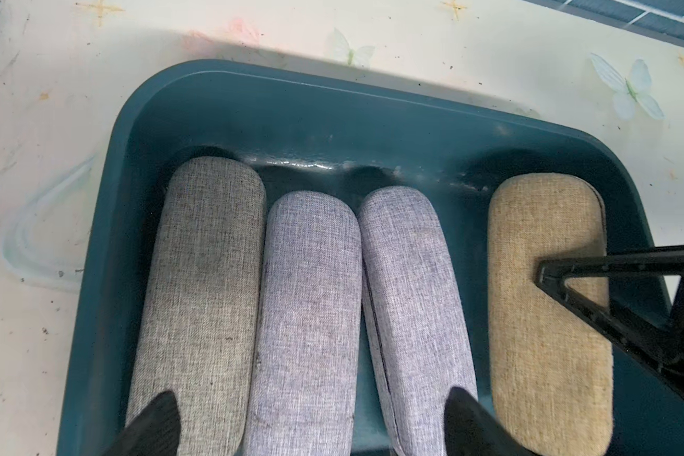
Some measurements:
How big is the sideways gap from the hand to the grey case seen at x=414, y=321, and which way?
right by 2.4in
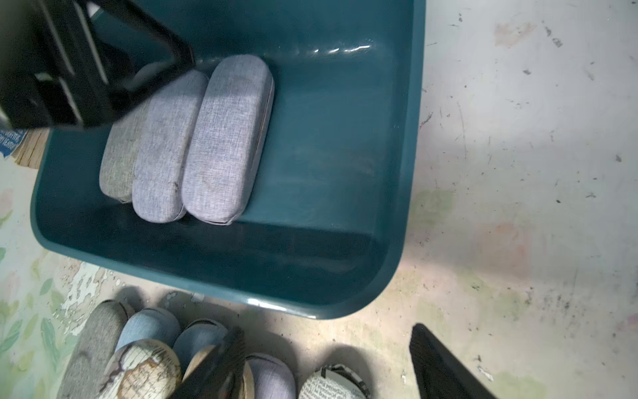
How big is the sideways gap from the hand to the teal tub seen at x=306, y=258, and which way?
left by 0.5in
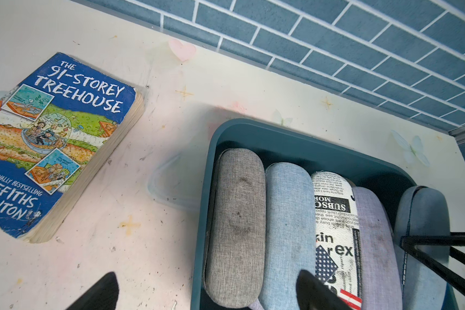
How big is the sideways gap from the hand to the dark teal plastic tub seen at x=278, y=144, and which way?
right by 4.1in
